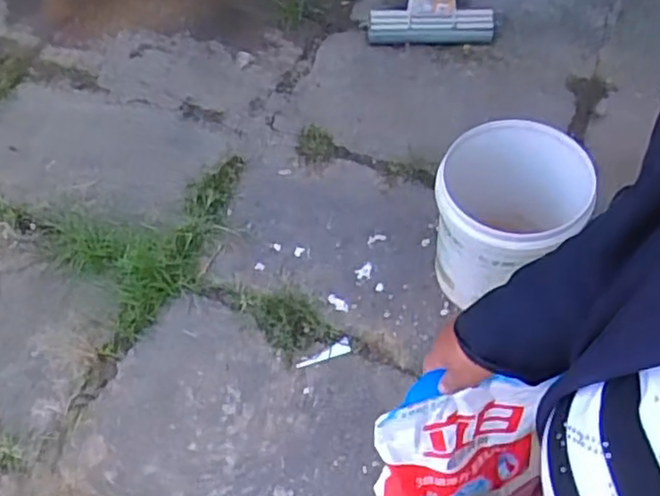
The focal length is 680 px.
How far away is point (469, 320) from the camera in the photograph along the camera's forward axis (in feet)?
2.31

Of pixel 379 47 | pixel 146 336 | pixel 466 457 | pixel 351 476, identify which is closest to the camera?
pixel 466 457

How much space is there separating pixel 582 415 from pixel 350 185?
1.51m

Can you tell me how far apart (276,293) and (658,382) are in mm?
1374

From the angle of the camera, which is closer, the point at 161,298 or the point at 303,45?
the point at 161,298

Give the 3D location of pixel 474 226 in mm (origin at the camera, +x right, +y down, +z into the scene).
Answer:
(281, -42, 1320)

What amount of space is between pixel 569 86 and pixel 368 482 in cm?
127.6

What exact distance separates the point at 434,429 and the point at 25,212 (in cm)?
139.2

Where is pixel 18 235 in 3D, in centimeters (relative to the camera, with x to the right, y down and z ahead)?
(-80.3, -3.1, 175.2)

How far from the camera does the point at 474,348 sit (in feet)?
2.22

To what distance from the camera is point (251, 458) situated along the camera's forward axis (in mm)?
1441

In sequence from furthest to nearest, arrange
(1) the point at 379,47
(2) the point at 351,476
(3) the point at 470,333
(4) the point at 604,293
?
(1) the point at 379,47
(2) the point at 351,476
(3) the point at 470,333
(4) the point at 604,293

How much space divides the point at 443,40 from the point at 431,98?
0.598 feet

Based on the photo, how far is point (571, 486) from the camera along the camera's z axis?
0.32 metres

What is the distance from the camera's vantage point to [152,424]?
1.49 meters

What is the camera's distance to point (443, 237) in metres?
1.47

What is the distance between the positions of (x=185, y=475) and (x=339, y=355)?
0.42 metres

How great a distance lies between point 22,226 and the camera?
5.837ft

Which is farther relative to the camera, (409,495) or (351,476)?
(351,476)

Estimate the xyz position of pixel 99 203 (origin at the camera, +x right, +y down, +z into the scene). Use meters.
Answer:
(-0.609, -0.117, 1.798)

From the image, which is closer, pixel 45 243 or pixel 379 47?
pixel 45 243

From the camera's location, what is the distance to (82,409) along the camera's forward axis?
151.7cm

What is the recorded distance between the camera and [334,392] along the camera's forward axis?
1494 millimetres
